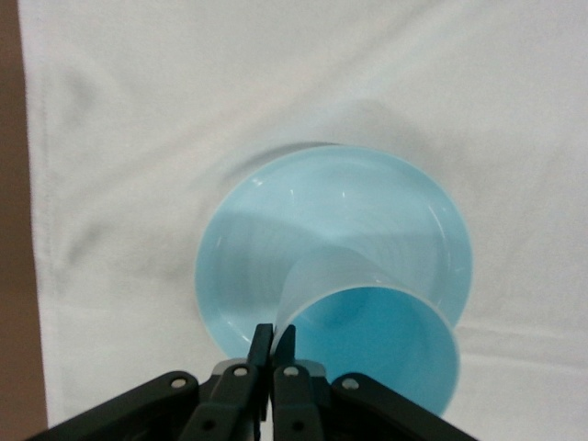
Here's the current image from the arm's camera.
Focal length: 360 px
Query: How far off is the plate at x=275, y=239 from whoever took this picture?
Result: Maybe 9.4 in.
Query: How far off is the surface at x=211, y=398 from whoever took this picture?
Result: Maybe 3.9 in.
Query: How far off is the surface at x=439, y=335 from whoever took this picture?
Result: Maybe 6.6 in.
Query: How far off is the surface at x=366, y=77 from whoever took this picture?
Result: Maybe 8.4 in.
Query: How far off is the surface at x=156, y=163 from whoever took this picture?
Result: Maybe 8.9 in.
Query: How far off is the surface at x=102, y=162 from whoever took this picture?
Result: Maybe 8.8 in.
